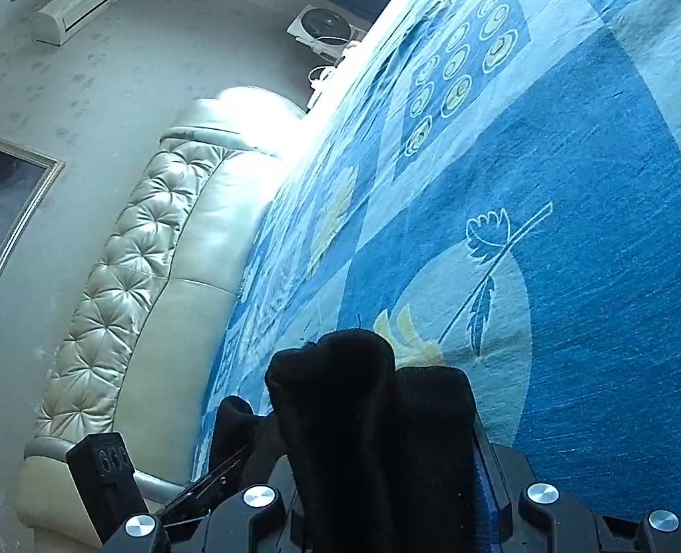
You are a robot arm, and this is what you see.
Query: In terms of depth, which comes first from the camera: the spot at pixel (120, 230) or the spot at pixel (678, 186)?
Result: spot at pixel (678, 186)
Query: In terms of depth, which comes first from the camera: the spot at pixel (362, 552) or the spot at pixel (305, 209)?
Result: spot at pixel (362, 552)
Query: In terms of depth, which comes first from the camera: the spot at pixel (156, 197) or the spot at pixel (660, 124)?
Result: spot at pixel (660, 124)
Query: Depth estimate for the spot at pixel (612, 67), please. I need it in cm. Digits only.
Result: 10.6
